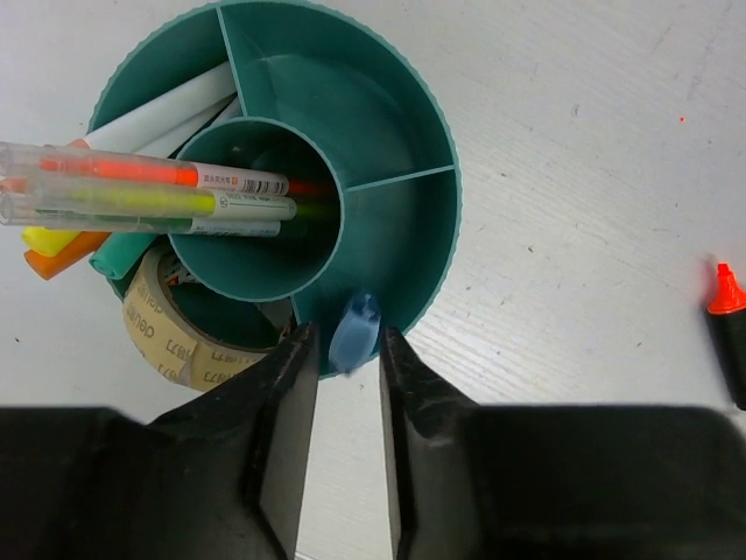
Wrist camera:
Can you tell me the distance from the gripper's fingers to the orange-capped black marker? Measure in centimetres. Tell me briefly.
Measured from the fingertips, the orange-capped black marker is 24.6cm away.
